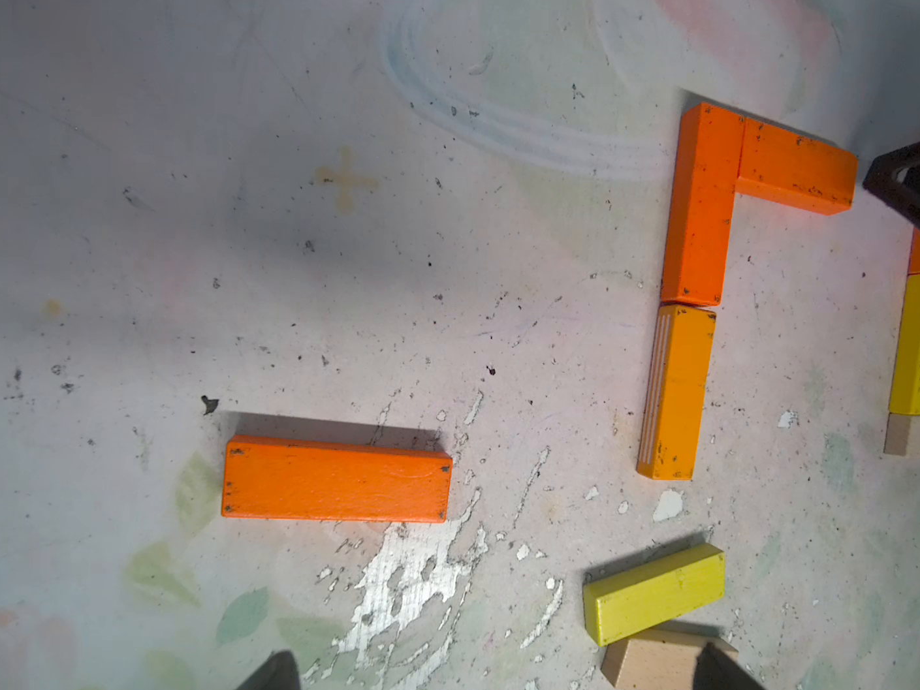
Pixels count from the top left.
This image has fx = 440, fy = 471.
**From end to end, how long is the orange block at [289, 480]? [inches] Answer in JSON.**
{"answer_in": 3}

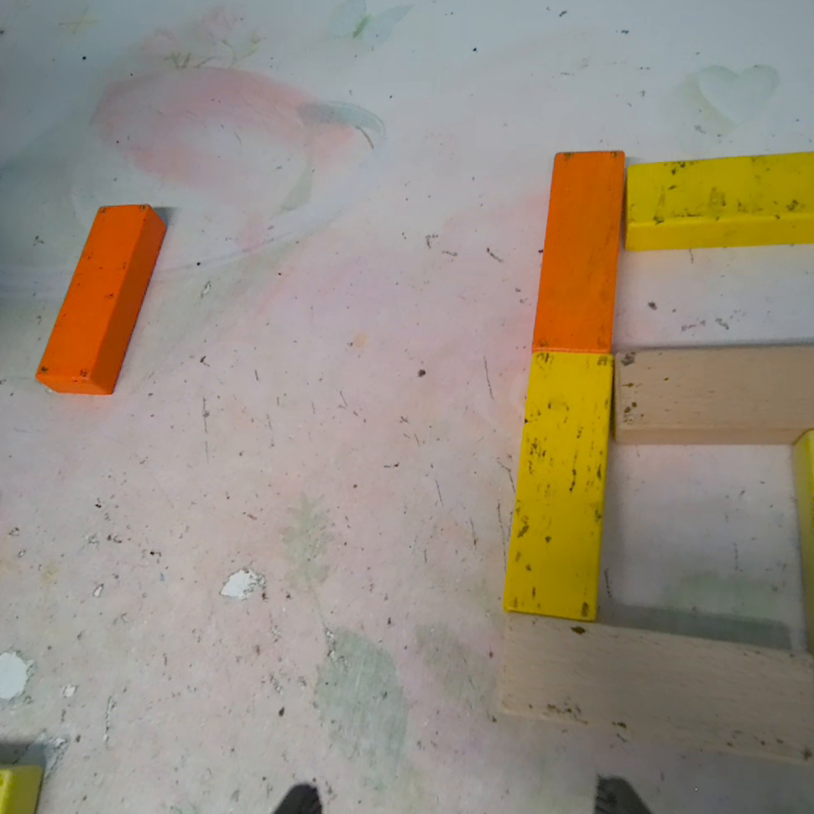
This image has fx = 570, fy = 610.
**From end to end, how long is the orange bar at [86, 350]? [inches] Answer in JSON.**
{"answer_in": 4}

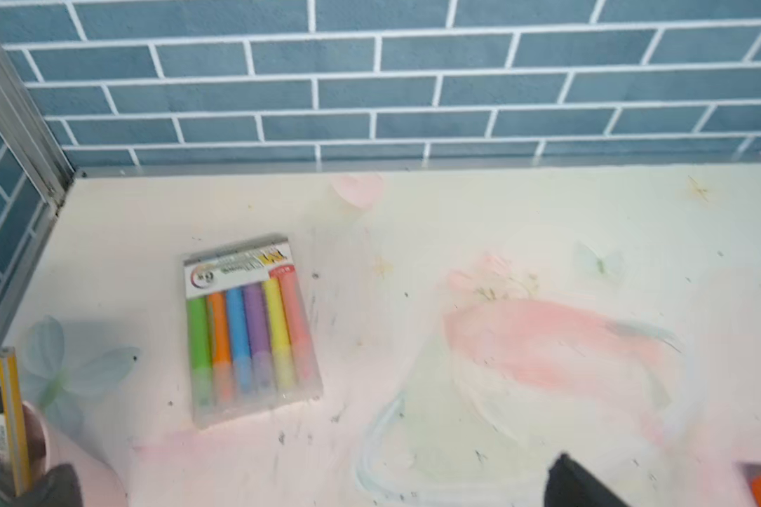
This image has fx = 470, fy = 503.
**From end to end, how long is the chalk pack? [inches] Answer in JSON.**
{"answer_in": 6}

